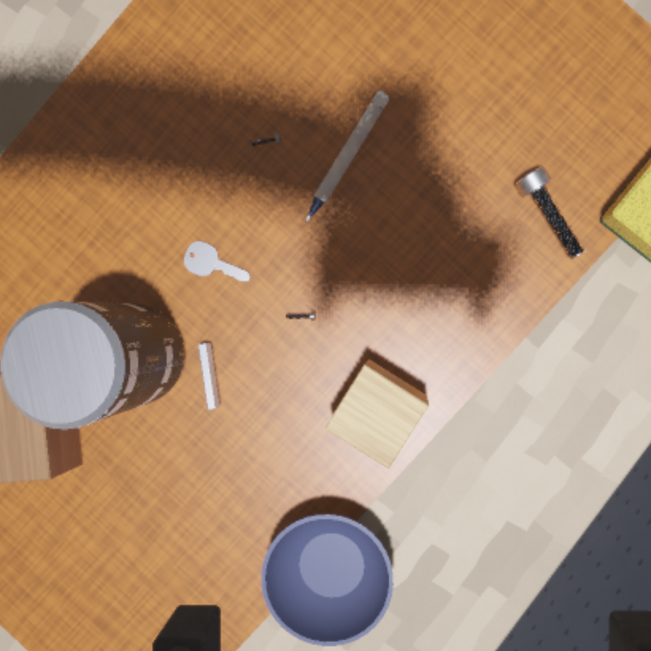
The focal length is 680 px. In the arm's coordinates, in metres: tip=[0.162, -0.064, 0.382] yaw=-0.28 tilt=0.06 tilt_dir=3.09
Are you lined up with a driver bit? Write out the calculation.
Driver bit: at (208, 375)
Going straight down, the gripper lands at: (412, 421)
Error right in the image ≈ -0.146 m
Error up in the image ≈ 0.024 m
Image right, in the arm's axes = (cos(yaw), sin(yaw)) = (cos(-0.28), sin(-0.28)) = (0.961, -0.276)
Image up, in the arm's axes = (-sin(yaw), cos(yaw)) = (0.276, 0.961)
Move = error right · image right + error up · image up = -0.146 · (0.961, -0.276) + 0.024 · (0.276, 0.961) = (-0.134, 0.063) m
New position = tip + move = (0.162, -0.064) + (-0.134, 0.063) = (0.028, -0.001) m
Length of the move = √((-0.134)² + 0.063²) = 0.148 m
Lined up (within 0.02 m)? 0.148 ≥ 0.02, so no
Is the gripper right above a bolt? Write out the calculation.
Bolt: at (302, 316)
Going straight down, the gripper lands at: (412, 421)
Error right in the image ≈ -0.080 m
Error up in the image ≈ 0.067 m
Image right, in the arm's axes = (cos(yaw), sin(yaw)) = (cos(-0.28), sin(-0.28)) = (0.961, -0.276)
Image up, in the arm's axes = (-sin(yaw), cos(yaw)) = (0.276, 0.961)
Move = error right · image right + error up · image up = -0.080 · (0.961, -0.276) + 0.067 · (0.276, 0.961) = (-0.058, 0.086) m
New position = tip + move = (0.162, -0.064) + (-0.058, 0.086) = (0.104, 0.022) m
Length of the move = √((-0.058)² + 0.086²) = 0.104 m
Lined up (within 0.02 m)? 0.104 ≥ 0.02, so no
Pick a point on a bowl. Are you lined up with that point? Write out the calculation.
Bowl: at (327, 580)
Going straight down, the gripper lands at: (412, 421)
Error right in the image ≈ -0.059 m
Error up in the image ≈ -0.124 m
Image right, in the arm's axes = (cos(yaw), sin(yaw)) = (cos(-0.28), sin(-0.28)) = (0.961, -0.276)
Image up, in the arm's axes = (-sin(yaw), cos(yaw)) = (0.276, 0.961)
Move = error right · image right + error up · image up = -0.059 · (0.961, -0.276) + (-0.124) · (0.276, 0.961) = (-0.091, -0.103) m
New position = tip + move = (0.162, -0.064) + (-0.091, -0.103) = (0.071, -0.167) m
Length of the move = √((-0.091)² + (-0.103)²) = 0.137 m
Lined up (within 0.02 m)? 0.137 ≥ 0.02, so no
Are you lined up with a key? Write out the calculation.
Key: at (210, 262)
Going straight down, the gripper lands at: (412, 421)
Error right in the image ≈ -0.147 m
Error up in the image ≈ 0.105 m
Image right, in the arm's axes = (cos(yaw), sin(yaw)) = (cos(-0.28), sin(-0.28)) = (0.961, -0.276)
Image up, in the arm's axes = (-sin(yaw), cos(yaw)) = (0.276, 0.961)
Move = error right · image right + error up · image up = -0.147 · (0.961, -0.276) + 0.105 · (0.276, 0.961) = (-0.112, 0.141) m
New position = tip + move = (0.162, -0.064) + (-0.112, 0.141) = (0.050, 0.077) m
Length of the move = √((-0.112)² + 0.141²) = 0.180 m
Lined up (within 0.02 m)? 0.180 ≥ 0.02, so no
